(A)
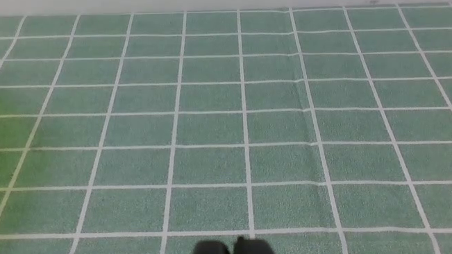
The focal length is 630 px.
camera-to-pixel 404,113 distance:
46.9 centimeters
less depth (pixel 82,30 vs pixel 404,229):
Pixel 404,229
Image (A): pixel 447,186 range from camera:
40.3 centimeters
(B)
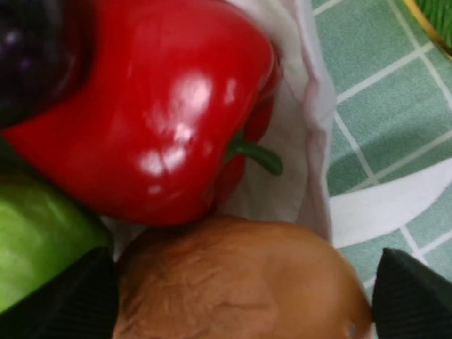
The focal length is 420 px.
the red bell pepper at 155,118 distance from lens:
11.8 centimeters
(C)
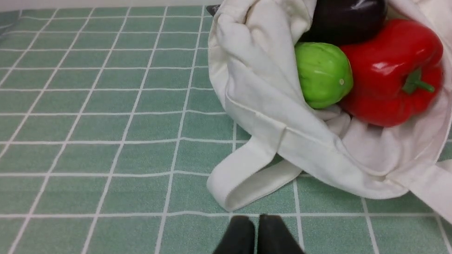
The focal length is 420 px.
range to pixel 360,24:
32.1 centimeters
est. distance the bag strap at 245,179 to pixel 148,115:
12.7 centimeters
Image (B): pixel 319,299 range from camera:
10.7 centimeters
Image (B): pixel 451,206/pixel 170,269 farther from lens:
Pixel 451,206
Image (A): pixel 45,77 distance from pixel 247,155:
19.0 centimeters
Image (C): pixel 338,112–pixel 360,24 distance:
7.2 centimeters
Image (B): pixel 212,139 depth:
12.0 centimeters
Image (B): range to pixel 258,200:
18.8 centimeters
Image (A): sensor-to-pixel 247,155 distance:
42.8 centimeters
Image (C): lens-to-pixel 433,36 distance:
31.1 centimeters
